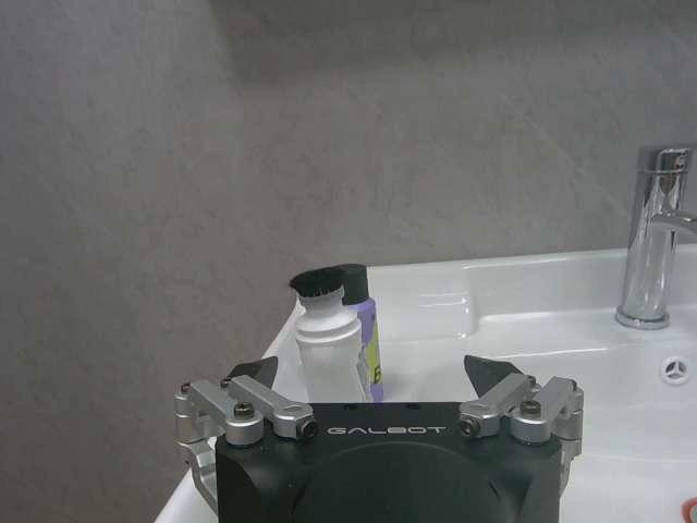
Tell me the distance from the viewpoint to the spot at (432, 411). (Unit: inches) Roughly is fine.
I'd say 6 in.
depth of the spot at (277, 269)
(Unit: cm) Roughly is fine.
I'd say 59 cm.
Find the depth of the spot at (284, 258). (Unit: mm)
580 mm, roughly.
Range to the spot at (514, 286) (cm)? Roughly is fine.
I'd estimate 52 cm.
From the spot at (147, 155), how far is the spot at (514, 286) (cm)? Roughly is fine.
Somewhere around 50 cm.
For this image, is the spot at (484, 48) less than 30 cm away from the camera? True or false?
false
